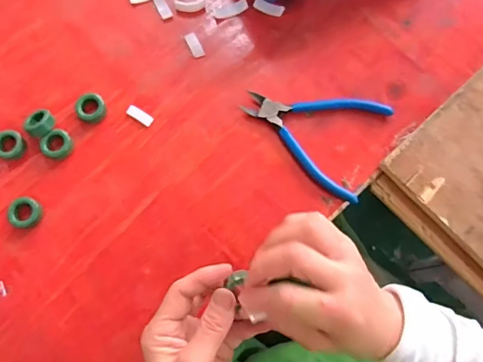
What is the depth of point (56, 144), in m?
0.45
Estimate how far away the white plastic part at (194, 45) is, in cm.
49.2
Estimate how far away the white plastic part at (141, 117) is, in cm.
47.4
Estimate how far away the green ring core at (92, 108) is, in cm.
46.8
